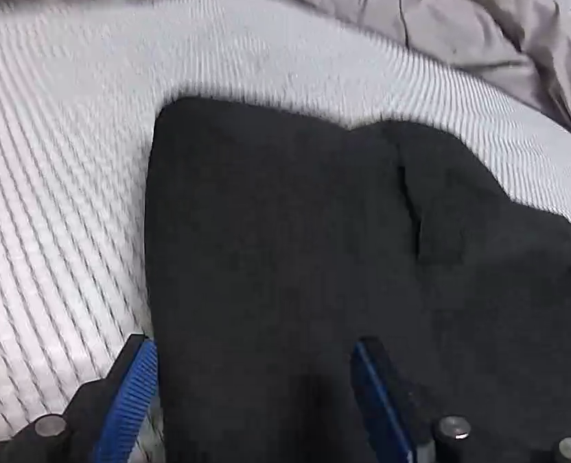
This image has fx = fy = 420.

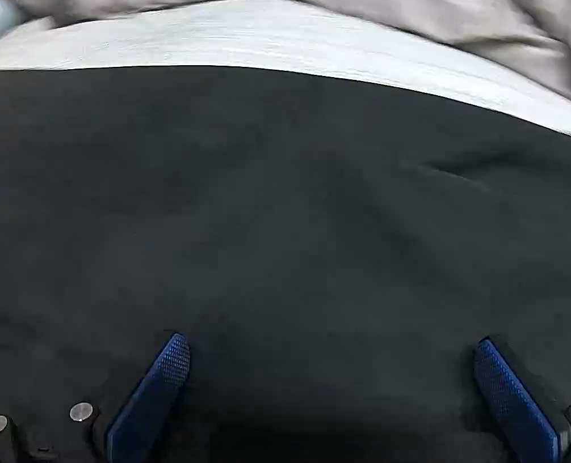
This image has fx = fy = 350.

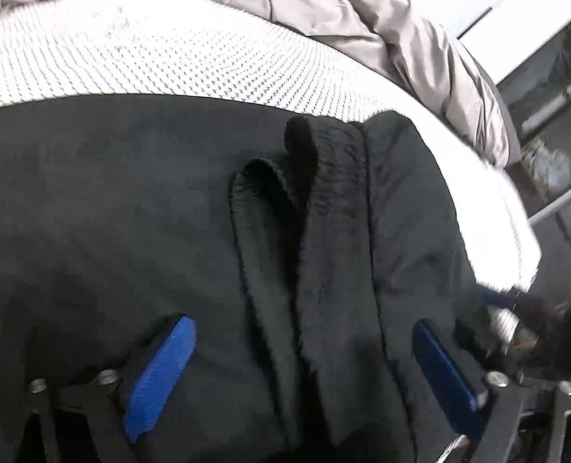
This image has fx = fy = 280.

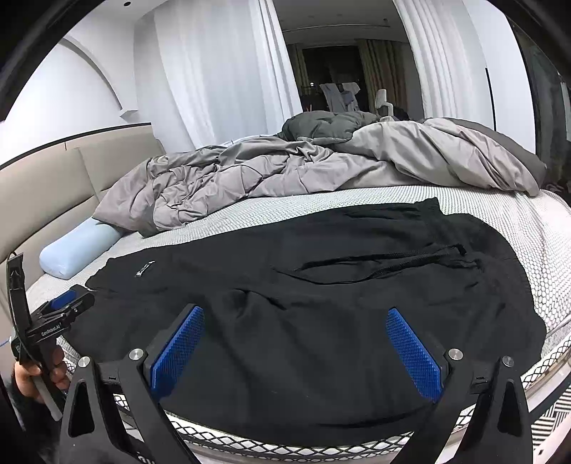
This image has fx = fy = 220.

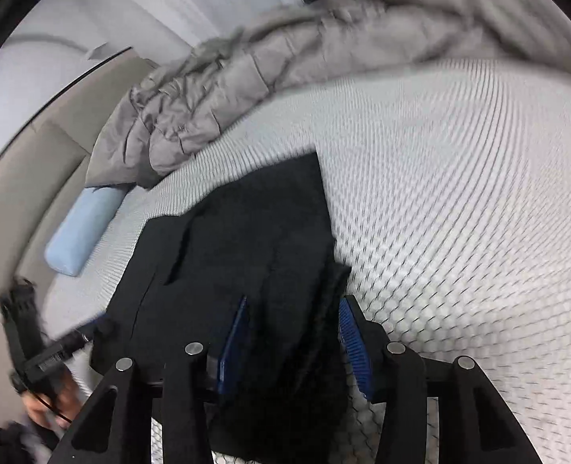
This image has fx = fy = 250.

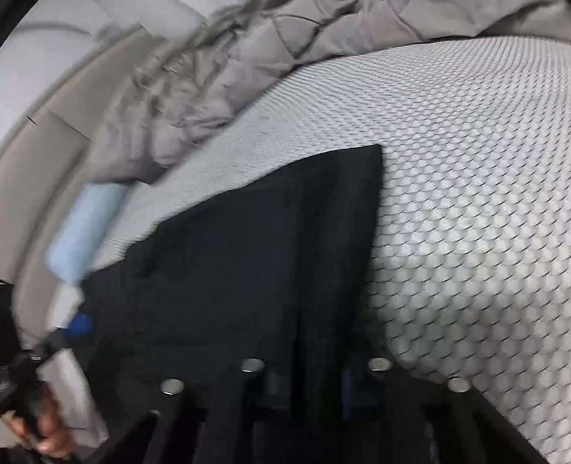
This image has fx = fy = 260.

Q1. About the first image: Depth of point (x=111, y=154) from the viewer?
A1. About 257 millimeters

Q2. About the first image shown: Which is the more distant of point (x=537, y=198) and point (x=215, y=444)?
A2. Point (x=537, y=198)

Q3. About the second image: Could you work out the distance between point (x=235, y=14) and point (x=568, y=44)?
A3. About 553 millimeters

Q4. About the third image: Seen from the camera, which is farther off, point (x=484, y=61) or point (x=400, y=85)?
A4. Point (x=484, y=61)

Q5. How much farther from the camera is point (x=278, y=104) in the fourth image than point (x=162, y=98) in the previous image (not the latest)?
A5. 1011 millimeters

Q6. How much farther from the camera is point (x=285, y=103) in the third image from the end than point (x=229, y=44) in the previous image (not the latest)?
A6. 1104 millimeters

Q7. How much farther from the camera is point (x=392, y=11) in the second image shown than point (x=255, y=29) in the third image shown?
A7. 73 millimeters

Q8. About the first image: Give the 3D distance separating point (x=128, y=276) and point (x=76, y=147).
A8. About 108 millimeters

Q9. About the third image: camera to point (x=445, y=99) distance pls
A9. About 659 millimeters

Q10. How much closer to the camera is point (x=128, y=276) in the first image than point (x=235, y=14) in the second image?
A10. 289 millimeters

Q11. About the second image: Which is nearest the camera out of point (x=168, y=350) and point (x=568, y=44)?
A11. Point (x=168, y=350)

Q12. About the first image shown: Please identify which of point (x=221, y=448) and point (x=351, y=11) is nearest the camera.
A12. Point (x=221, y=448)

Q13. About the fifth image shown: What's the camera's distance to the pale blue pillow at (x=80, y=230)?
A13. About 718 millimeters

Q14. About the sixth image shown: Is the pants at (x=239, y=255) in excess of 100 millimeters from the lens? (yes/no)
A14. Yes

